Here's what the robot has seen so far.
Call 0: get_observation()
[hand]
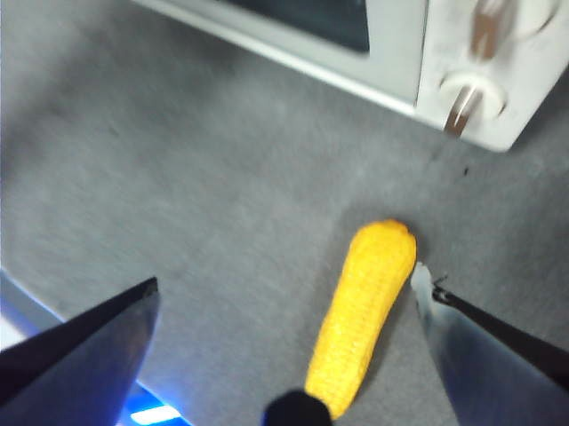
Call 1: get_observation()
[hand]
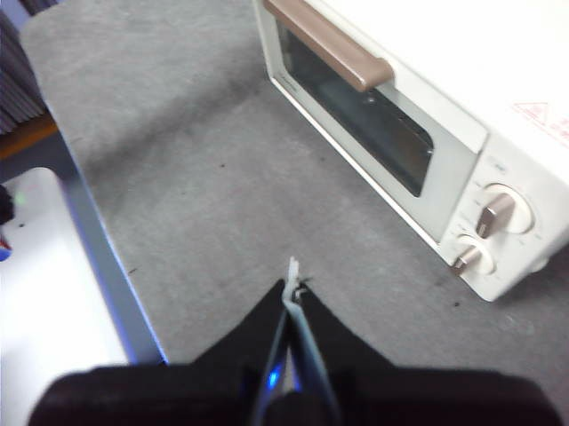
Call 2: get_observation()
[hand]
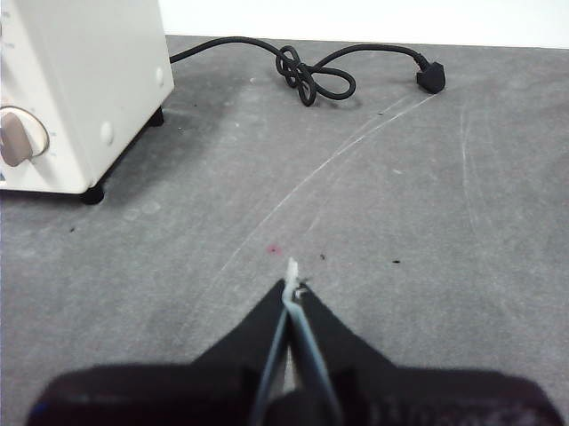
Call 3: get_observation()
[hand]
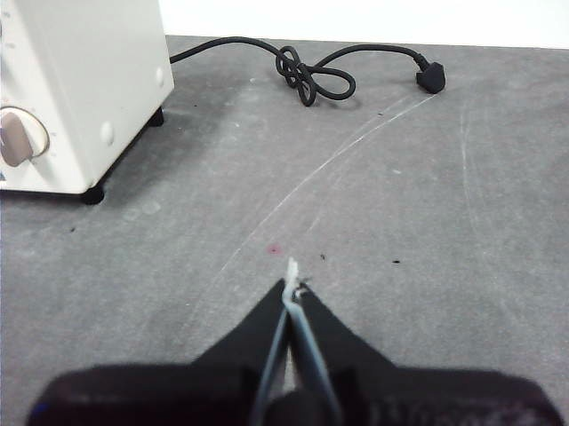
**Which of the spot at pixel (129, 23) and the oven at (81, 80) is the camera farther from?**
The spot at pixel (129, 23) is the more distant one.

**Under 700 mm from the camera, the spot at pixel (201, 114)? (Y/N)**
Y

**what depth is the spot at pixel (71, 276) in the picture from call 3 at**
That's 274 mm.

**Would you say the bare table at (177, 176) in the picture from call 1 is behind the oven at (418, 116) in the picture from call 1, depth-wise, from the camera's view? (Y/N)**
Y

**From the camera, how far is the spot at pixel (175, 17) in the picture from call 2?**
Somewhere near 700 mm.

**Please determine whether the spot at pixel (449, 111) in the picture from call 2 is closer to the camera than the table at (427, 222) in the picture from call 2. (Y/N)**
N

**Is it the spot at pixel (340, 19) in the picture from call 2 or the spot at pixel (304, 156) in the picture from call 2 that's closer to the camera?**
Looks like the spot at pixel (304, 156) in the picture from call 2.

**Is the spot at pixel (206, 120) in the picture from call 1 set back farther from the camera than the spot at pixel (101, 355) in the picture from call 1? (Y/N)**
Y

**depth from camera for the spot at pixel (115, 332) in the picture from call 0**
Somewhere near 99 mm.

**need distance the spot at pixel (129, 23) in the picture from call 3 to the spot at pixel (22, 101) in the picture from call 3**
The distance is about 130 mm.

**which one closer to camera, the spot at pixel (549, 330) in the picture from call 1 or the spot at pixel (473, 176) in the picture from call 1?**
The spot at pixel (473, 176) in the picture from call 1 is closer.

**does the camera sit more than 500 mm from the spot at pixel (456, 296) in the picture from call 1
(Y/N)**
N

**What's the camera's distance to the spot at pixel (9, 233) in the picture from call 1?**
Roughly 480 mm.

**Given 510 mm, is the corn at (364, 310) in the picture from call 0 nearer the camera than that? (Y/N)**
Y

